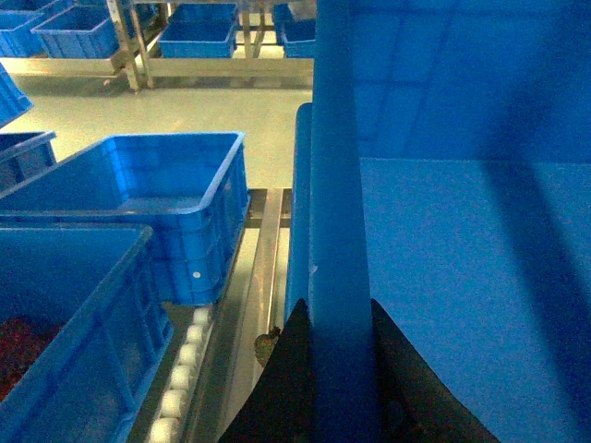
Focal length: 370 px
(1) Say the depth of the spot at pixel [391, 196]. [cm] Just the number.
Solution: 29.9
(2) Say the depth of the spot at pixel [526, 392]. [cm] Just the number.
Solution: 22.0
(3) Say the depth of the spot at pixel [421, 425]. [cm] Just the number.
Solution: 6.2
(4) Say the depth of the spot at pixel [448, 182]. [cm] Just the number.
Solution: 30.2
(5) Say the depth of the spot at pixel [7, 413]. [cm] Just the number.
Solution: 23.4
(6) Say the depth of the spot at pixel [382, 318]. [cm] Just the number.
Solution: 8.4
